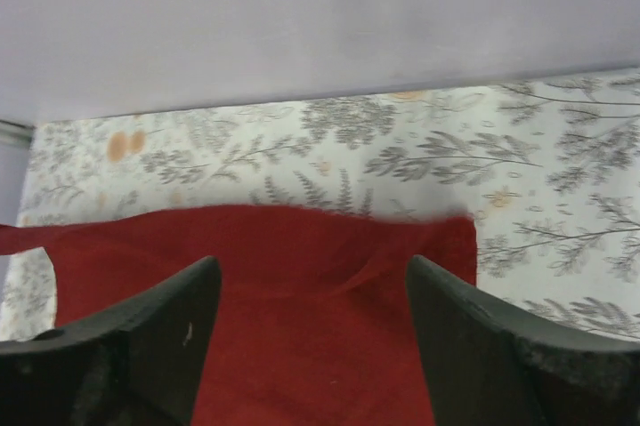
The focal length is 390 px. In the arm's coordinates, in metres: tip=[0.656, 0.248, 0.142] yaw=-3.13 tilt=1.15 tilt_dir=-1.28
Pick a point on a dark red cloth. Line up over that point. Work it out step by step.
Dark red cloth: pixel (314, 364)
Going straight down, the gripper lands at: (413, 276)
Gap right in the image ≈ -0.076 m
Gap up in the image ≈ -0.061 m
Image right, in the arm's axes = (cos(yaw), sin(yaw)) = (cos(-3.13), sin(-3.13)) = (-1.000, -0.012)
Image up, in the arm's axes = (-sin(yaw), cos(yaw)) = (0.012, -1.000)
Move = gap right × image right + gap up × image up = -0.076 × (-1.000, -0.012) + (-0.061) × (0.012, -1.000) = (0.075, 0.062) m
Goal = tip + move = (0.656, 0.248) + (0.075, 0.062) = (0.731, 0.310) m
Distance to move = √(0.075² + 0.062²) = 0.097 m
Lined up to begin with (within 0.02 m)? 0.097 ≥ 0.02, so no
